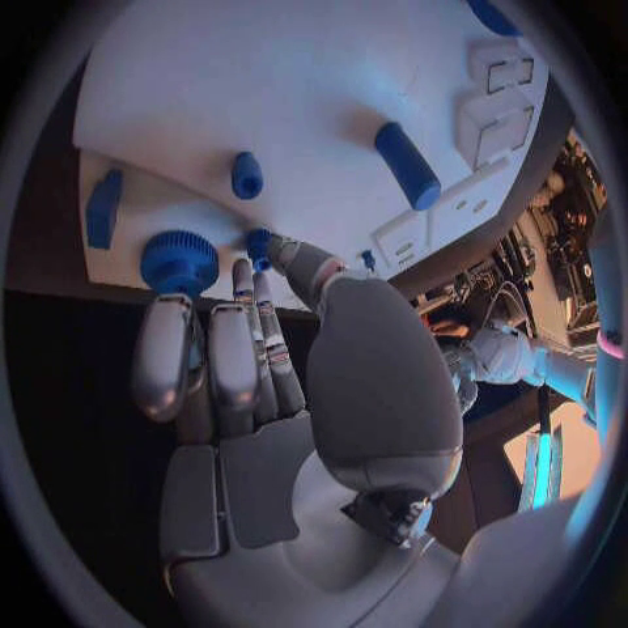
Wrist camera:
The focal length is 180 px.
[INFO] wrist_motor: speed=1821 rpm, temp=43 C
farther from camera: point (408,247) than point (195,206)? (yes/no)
Yes
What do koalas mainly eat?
Eucalyptus leaves
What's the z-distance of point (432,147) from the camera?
Roughly 3.4 in
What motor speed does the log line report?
The log line reports a motor speed of 1821 rpm.
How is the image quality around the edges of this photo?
The edges are dark and curved, as in a fisheye view.
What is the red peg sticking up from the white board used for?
The pegs sticking up from the white board are blue, not red, and the photo doesn't show what they're for.
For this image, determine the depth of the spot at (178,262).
Roughly 3.7 in
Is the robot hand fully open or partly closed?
Partly closed
